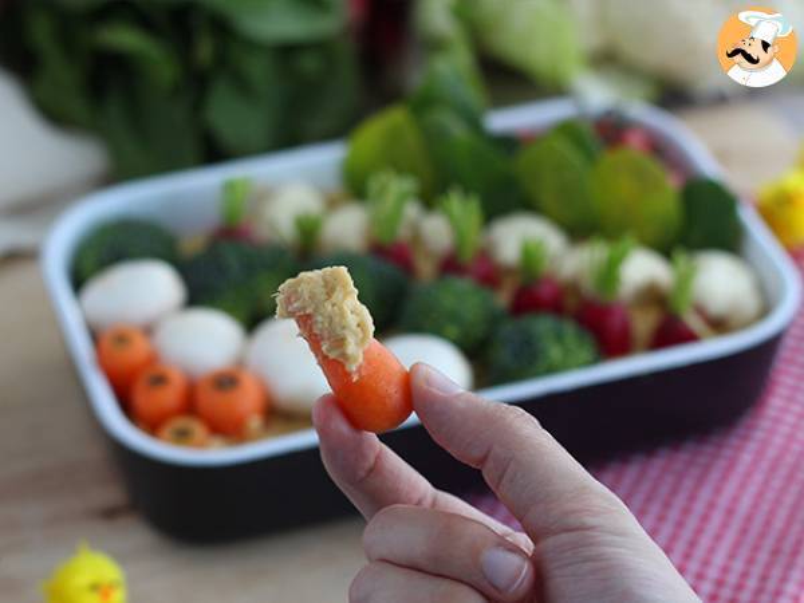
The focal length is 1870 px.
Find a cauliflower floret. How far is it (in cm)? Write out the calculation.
Location: (633, 272)
Endpoints: (559, 264), (672, 279)
Size in pixels = √((672 − 559)² + (279 − 264)²) = 114 px
Real size ≈ 4.7 cm
Depth = focal length × real size / size in pixels = 1870 × 4.7 / 114 = 77.1 cm
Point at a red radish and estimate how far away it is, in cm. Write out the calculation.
Location: (607, 303)
Endpoints: (607, 357), (610, 244)
Size in pixels = √((610 − 607)² + (357 − 244)²) = 113 px
Real size ≈ 4.5 cm
Depth = focal length × real size / size in pixels = 1870 × 4.5 / 113 = 74.5 cm
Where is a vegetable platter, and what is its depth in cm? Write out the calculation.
Location: (290, 448)
Endpoints: (81, 373), (793, 314)
Size in pixels = √((793 − 81)² + (373 − 314)²) = 714 px
Real size ≈ 27.5 cm
Depth = focal length × real size / size in pixels = 1870 × 27.5 / 714 = 72.0 cm
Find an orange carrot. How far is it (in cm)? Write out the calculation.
Location: (365, 385)
Endpoints: (296, 322), (405, 418)
Size in pixels = √((405 − 296)² + (418 − 322)²) = 145 px
Real size ≈ 4.1 cm
Depth = focal length × real size / size in pixels = 1870 × 4.1 / 145 = 52.9 cm
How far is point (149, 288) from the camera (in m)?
0.761
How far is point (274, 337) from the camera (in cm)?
73.7
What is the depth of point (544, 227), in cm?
80.4
